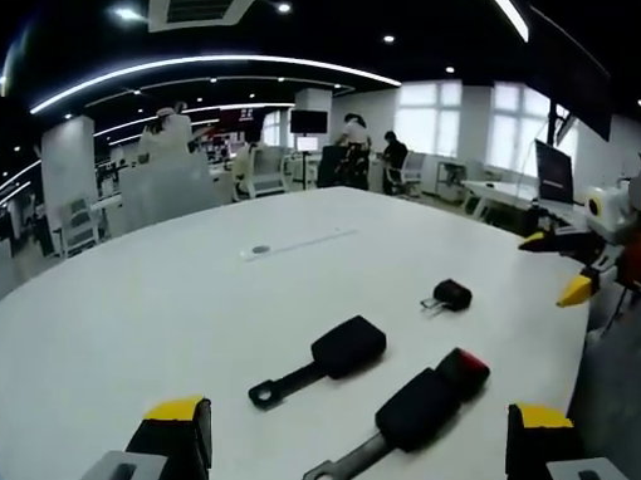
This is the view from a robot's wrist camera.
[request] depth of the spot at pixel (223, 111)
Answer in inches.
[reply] 230.0 in.
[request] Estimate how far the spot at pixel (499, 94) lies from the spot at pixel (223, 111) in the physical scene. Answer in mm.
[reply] 6045 mm.
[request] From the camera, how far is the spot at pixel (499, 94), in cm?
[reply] 348.3 cm.
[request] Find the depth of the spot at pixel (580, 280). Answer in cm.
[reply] 18.9 cm.
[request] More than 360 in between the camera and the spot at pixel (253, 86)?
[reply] No.
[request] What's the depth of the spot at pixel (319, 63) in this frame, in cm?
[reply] 436.8 cm.
